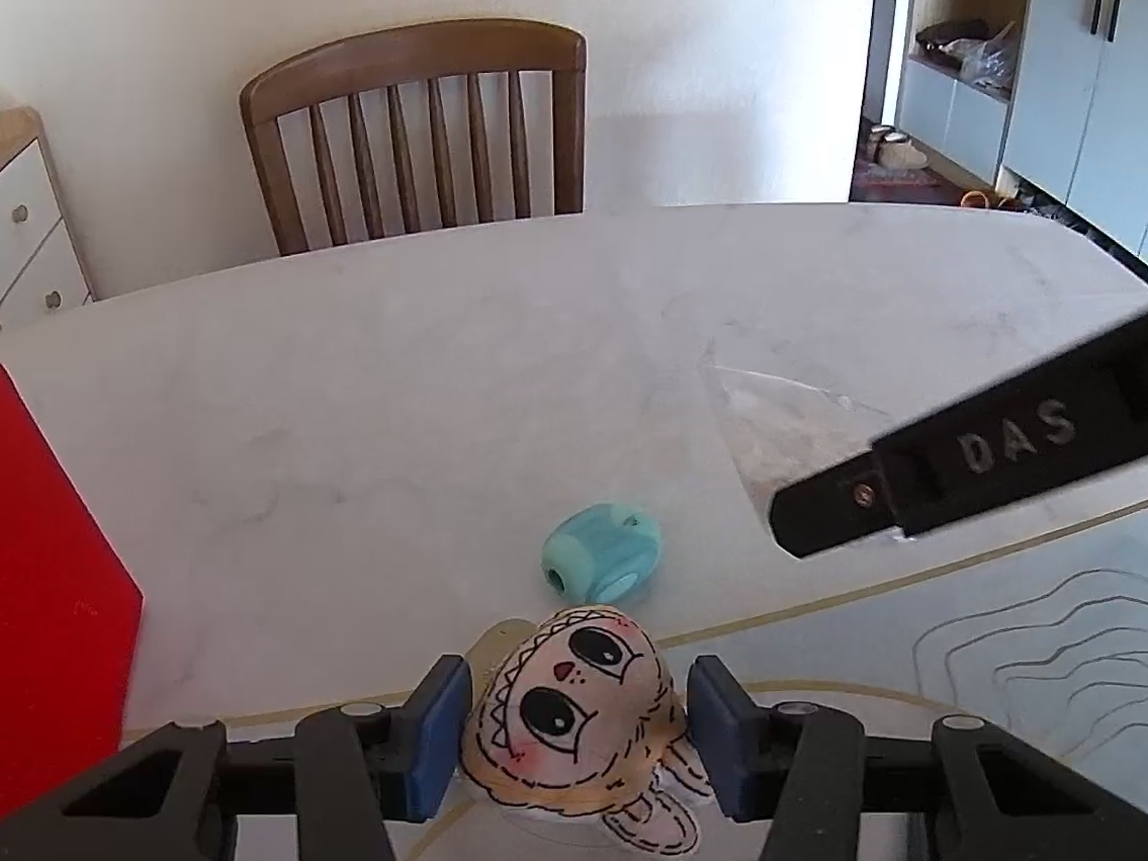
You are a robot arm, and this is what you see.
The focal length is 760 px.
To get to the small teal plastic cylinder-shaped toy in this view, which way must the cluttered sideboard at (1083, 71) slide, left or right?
left
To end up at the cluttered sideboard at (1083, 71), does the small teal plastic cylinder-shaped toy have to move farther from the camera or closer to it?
farther
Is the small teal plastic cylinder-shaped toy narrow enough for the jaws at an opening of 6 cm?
yes
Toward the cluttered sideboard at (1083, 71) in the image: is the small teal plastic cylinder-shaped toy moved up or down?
up
